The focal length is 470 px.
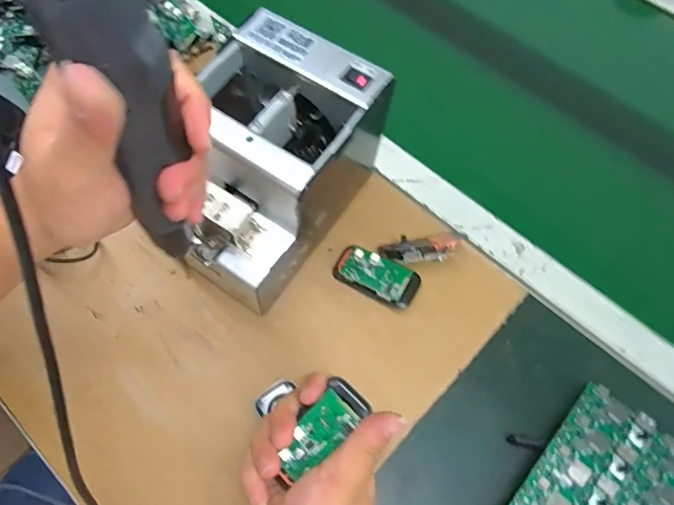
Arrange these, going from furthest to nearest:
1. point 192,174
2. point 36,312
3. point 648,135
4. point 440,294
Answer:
point 648,135
point 440,294
point 192,174
point 36,312

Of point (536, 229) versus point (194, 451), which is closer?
point (194, 451)

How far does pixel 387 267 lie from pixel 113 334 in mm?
249

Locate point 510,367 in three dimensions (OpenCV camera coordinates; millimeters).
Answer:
(147, 100, 431)

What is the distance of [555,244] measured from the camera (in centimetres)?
73.4

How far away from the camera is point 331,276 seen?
0.446 metres

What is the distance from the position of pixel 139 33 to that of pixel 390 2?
668 millimetres

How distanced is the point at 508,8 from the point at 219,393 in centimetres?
69.7

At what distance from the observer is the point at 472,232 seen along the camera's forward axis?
19.16 inches

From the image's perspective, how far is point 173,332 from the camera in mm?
404

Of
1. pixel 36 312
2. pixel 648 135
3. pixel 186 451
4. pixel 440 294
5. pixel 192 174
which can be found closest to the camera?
pixel 36 312

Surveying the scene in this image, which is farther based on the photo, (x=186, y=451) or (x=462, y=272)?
(x=462, y=272)

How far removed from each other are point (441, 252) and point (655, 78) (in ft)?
1.544

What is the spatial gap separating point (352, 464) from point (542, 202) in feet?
1.859

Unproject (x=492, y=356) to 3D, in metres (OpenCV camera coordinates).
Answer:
(0.132, 0.091, 0.430)

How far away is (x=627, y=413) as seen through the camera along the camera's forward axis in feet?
1.339

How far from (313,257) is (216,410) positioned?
161mm

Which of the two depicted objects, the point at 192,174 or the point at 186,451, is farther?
the point at 186,451

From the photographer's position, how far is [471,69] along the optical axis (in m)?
0.723

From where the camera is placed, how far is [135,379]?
0.384 metres

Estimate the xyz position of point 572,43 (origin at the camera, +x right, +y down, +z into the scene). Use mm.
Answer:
(329, -298, 721)

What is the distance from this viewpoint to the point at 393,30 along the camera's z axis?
0.747 meters

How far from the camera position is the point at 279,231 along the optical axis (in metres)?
0.379
